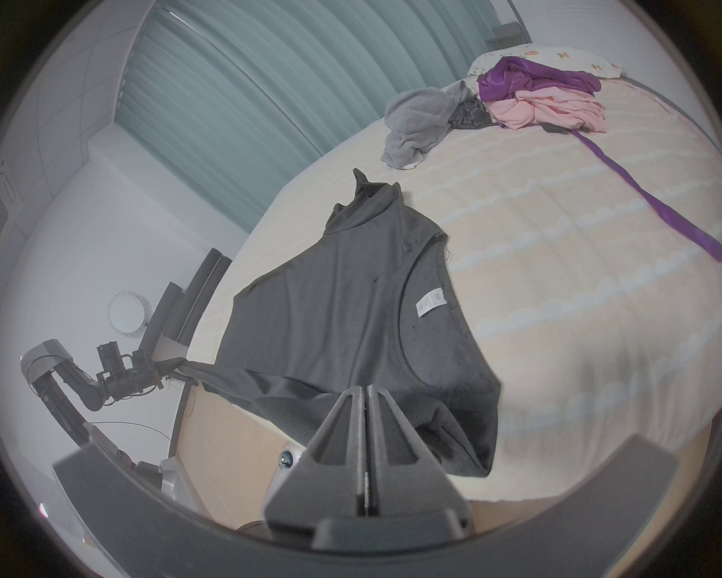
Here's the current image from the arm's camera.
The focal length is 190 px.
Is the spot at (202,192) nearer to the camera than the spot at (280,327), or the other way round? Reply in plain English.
Going with the spot at (280,327).
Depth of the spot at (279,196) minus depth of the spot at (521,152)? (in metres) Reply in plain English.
The spot at (279,196) sits 1.06m further back.
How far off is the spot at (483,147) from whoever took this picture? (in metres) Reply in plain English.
Approximately 0.26m.
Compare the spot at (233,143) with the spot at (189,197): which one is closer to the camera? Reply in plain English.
The spot at (233,143) is closest.
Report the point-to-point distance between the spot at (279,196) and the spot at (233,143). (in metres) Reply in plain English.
That's roughly 0.93m.
